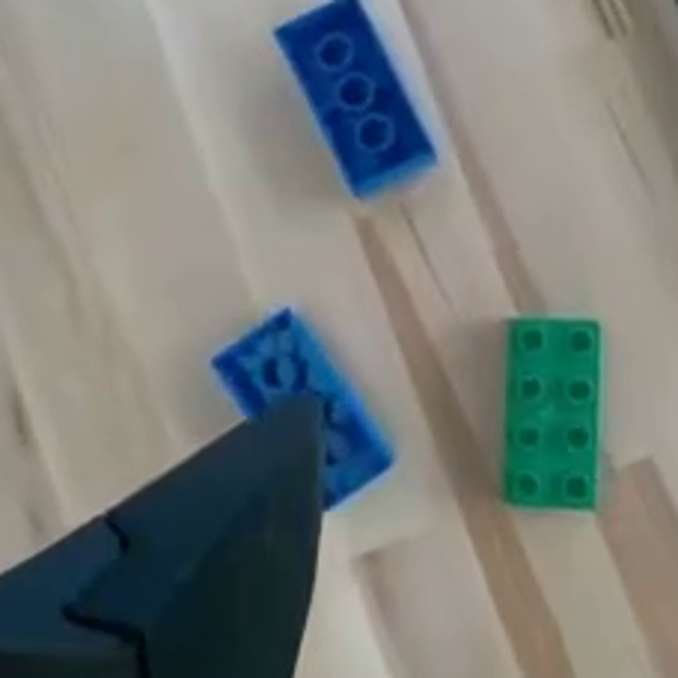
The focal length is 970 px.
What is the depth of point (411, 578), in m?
0.34
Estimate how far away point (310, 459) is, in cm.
9.8
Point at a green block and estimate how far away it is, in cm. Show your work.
Pixel: (554, 411)
Opposite edges: (553, 316), (553, 507)
Apparent size = 507 - 316 = 191 px
Physical size ≈ 6.3 cm
Depth = focal length * physical size / apparent size = 970 * 6.3 / 191 = 32.0 cm
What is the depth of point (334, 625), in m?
0.34
